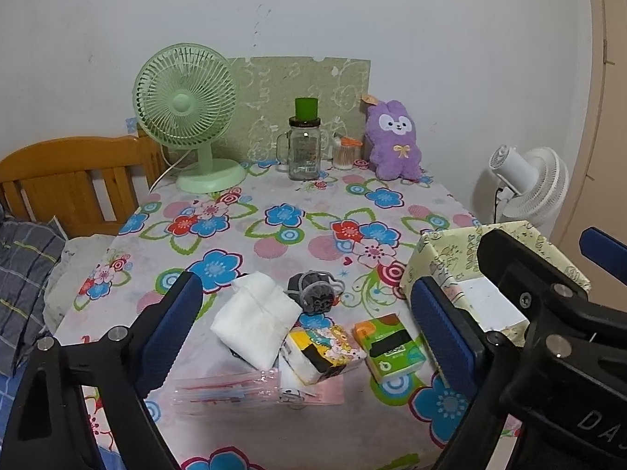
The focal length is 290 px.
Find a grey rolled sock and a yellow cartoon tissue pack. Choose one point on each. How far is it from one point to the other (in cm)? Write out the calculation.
Grey rolled sock: pixel (315, 290), depth ≈ 31.2 cm
Yellow cartoon tissue pack: pixel (323, 351), depth ≈ 23.5 cm
Gap in the image plane ≈ 3.5 cm
Depth gap = 31.2 - 23.5 = 7.7 cm
Distance = √(gap in the image plane² + depth gap²) = √(3.5² + 7.7²) = 8.5 cm
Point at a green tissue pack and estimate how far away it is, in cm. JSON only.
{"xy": [390, 348], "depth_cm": 24.9}
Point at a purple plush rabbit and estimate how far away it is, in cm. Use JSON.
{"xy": [394, 142], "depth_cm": 65.9}
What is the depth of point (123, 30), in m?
0.56
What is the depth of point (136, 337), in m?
0.07
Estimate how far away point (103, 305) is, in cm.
30.2
